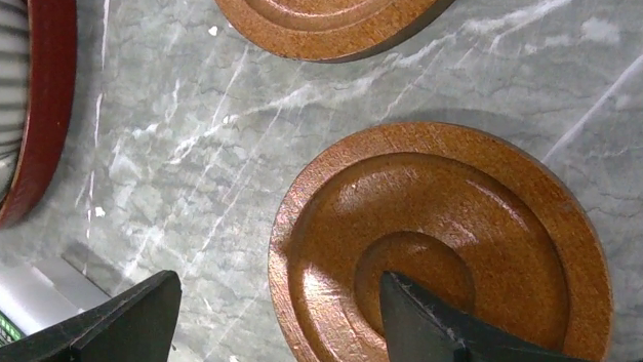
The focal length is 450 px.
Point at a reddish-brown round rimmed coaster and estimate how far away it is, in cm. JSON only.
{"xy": [423, 201], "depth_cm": 13.6}
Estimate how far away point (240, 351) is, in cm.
20.5
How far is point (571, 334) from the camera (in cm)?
12.0
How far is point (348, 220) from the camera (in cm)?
15.2
